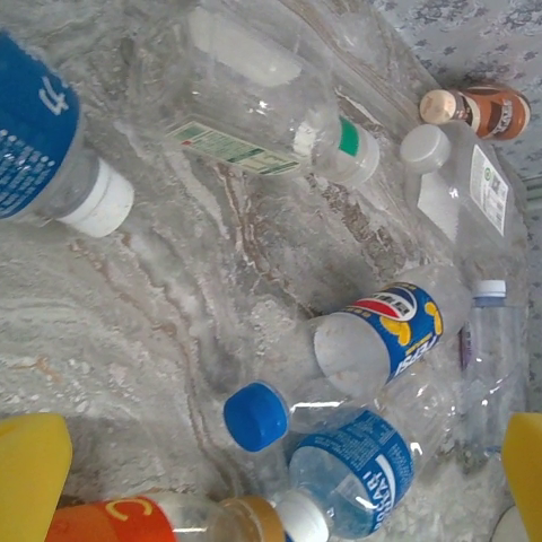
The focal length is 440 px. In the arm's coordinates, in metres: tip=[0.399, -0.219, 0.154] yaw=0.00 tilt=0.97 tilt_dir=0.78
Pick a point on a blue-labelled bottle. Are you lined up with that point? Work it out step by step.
Blue-labelled bottle: pixel (347, 474)
Where the gripper would land if lowered vertically: (52, 391)
Gap right in the picture ≈ 0.140 m
Gap up in the picture ≈ -0.049 m
Picture right, in the arm's axes = (cos(yaw), sin(yaw)) = (cos(0.00), sin(0.00)) = (1.000, 0.000)
Picture up, in the arm's axes = (-sin(yaw), cos(yaw)) = (0.000, 1.000)
Move = gap right × picture right + gap up × picture up = 0.140 × (1.000, 0.000) + (-0.049) × (0.000, 1.000) = (0.140, -0.049) m
Target = tip + move = (0.399, -0.219) + (0.140, -0.049) = (0.539, -0.268) m
Distance to move = √(0.140² + (-0.049)²) = 0.148 m
Lined up (within 0.02 m)? 0.148 ≥ 0.02, so no
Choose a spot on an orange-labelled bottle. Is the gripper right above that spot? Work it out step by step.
Orange-labelled bottle: pixel (138, 522)
Where the gripper would land if lowered vertically: (52, 391)
Gap right in the picture ≈ 0.020 m
Gap up in the picture ≈ -0.045 m
Picture right, in the arm's axes = (cos(yaw), sin(yaw)) = (cos(0.00), sin(0.00)) = (1.000, 0.000)
Picture up, in the arm's axes = (-sin(yaw), cos(yaw)) = (0.000, 1.000)
Move = gap right × picture right + gap up × picture up = 0.020 × (1.000, 0.000) + (-0.045) × (0.000, 1.000) = (0.020, -0.045) m
Target = tip + move = (0.399, -0.219) + (0.020, -0.045) = (0.419, -0.264) m
Distance to move = √(0.020² + (-0.045)²) = 0.049 m
Lined up (within 0.02 m)? 0.049 ≥ 0.02, so no
